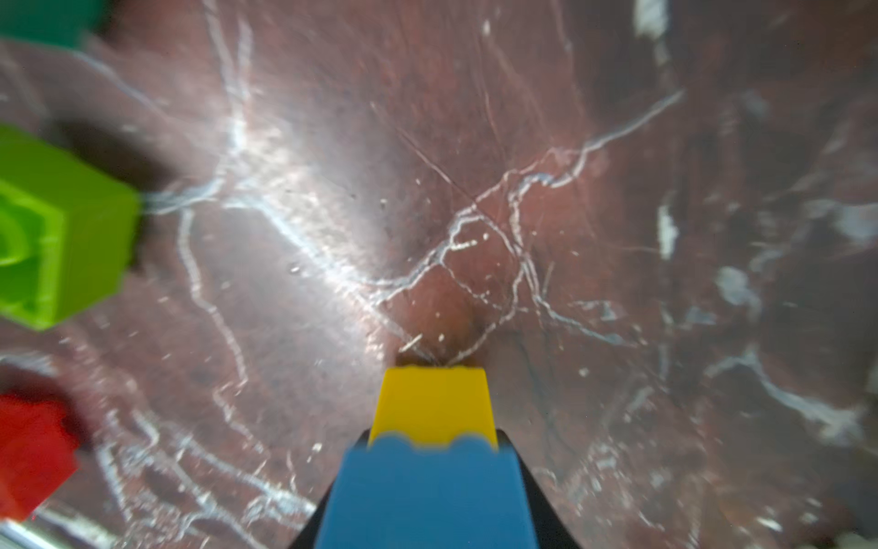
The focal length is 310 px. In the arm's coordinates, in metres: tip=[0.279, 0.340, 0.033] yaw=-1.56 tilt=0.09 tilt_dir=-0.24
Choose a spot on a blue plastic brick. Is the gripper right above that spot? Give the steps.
Blue plastic brick: at (379, 488)
Going straight down, the gripper lands at: (432, 403)
Offset right in the picture ~ -0.011 m
Offset up in the picture ~ 0.020 m, ignoring height (the point only appears below the landing spot because of the viewpoint)
Picture right, in the arm's axes = (cos(yaw), sin(yaw)) = (cos(-1.56), sin(-1.56)) = (0.011, -1.000)
Picture up, in the arm's axes = (-sin(yaw), cos(yaw)) = (1.000, 0.011)
Move = offset right * picture right + offset up * picture up = -0.011 * (0.011, -1.000) + 0.020 * (1.000, 0.011) = (0.020, 0.011) m
Goal = tip + move = (0.279, 0.340) + (0.020, 0.011) = (0.299, 0.351) m
Distance to move = sqrt(0.020**2 + 0.011**2) = 0.023 m
Lined up (within 0.02 m)? 0.023 >= 0.02, so no
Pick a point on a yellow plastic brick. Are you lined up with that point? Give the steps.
Yellow plastic brick: at (428, 408)
Going straight down, the gripper lands at: (432, 403)
Offset right in the picture ~ -0.001 m
Offset up in the picture ~ 0.017 m
Picture right, in the arm's axes = (cos(yaw), sin(yaw)) = (cos(-1.56), sin(-1.56)) = (0.011, -1.000)
Picture up, in the arm's axes = (-sin(yaw), cos(yaw)) = (1.000, 0.011)
Move = offset right * picture right + offset up * picture up = -0.001 * (0.011, -1.000) + 0.017 * (1.000, 0.011) = (0.017, 0.001) m
Goal = tip + move = (0.279, 0.340) + (0.017, 0.001) = (0.296, 0.341) m
Distance to move = sqrt(0.017**2 + 0.001**2) = 0.017 m
Lined up (within 0.02 m)? 0.017 < 0.02, so yes
